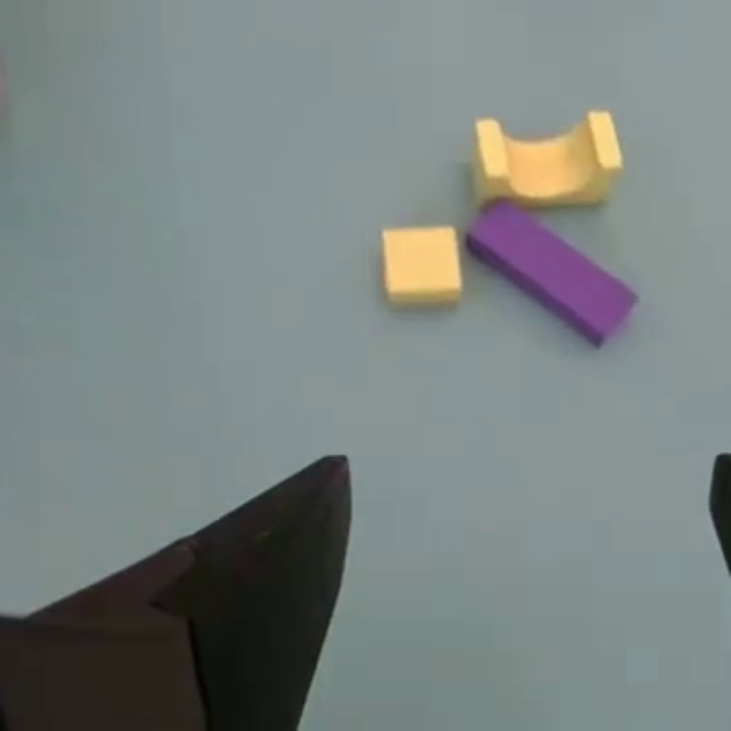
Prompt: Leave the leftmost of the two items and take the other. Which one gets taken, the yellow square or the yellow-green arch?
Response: The yellow-green arch

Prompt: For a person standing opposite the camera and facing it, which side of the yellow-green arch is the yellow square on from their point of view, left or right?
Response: Right

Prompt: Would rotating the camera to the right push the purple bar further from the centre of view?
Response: No

